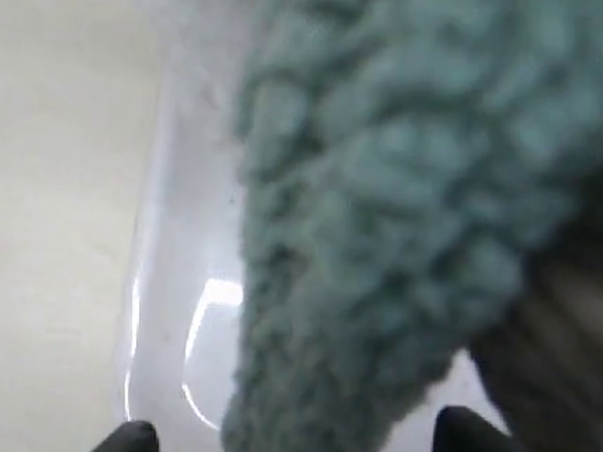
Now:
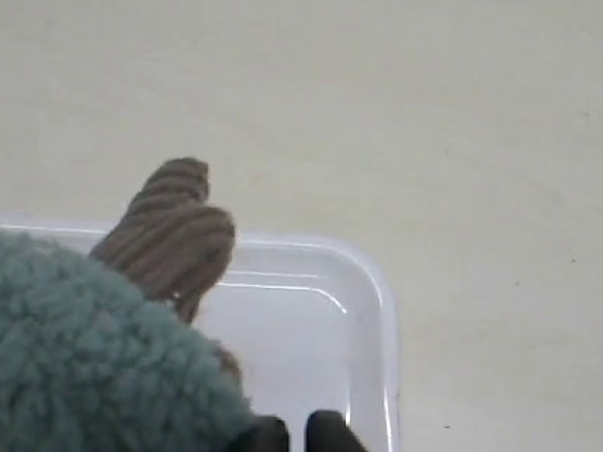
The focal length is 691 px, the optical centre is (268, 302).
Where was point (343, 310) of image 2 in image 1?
out of view
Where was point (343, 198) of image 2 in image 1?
out of view
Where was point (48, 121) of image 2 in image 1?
out of view
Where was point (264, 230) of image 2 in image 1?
out of view
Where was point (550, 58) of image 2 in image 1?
out of view
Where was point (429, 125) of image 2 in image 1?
out of view
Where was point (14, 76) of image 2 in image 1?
out of view
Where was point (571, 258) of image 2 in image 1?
out of view
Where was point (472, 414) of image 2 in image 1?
out of view
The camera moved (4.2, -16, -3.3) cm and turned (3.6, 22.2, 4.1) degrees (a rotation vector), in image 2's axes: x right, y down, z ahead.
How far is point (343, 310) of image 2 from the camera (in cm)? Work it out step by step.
Match in image 1: out of view, so can't triangulate
Depth by eye ≈ 27.4 cm
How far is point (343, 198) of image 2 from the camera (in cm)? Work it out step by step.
Match in image 1: out of view, so can't triangulate
Depth by eye ≈ 28.5 cm
